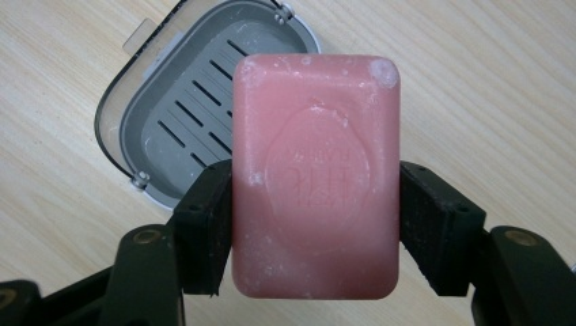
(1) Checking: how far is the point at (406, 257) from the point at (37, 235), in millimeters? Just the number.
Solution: 269
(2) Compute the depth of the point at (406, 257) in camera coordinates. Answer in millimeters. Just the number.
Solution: 218
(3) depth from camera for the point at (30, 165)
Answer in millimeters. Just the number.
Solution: 209
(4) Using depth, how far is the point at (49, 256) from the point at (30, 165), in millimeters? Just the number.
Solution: 67
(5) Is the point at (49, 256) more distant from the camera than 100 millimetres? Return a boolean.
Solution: true
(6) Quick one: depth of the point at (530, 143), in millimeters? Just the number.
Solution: 216
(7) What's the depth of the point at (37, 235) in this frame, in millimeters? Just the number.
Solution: 211
